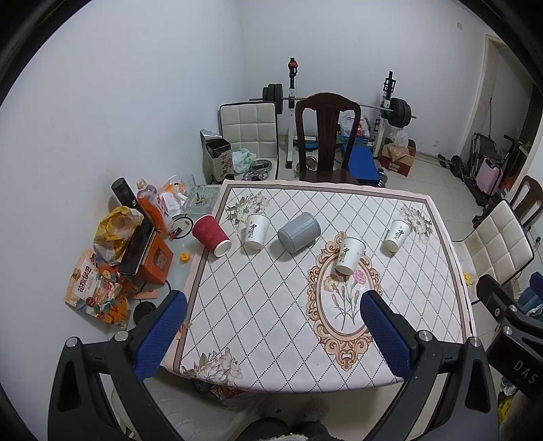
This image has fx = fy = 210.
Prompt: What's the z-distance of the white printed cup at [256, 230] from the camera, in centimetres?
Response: 60.0 centimetres

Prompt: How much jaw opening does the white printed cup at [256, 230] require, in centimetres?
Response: 6.4 centimetres

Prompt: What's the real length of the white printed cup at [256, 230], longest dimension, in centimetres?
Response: 11.3 centimetres

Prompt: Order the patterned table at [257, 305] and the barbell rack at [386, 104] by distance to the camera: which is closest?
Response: the patterned table

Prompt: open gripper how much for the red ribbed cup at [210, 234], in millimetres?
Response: 74 millimetres

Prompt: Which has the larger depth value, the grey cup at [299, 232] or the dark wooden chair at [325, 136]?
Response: the dark wooden chair

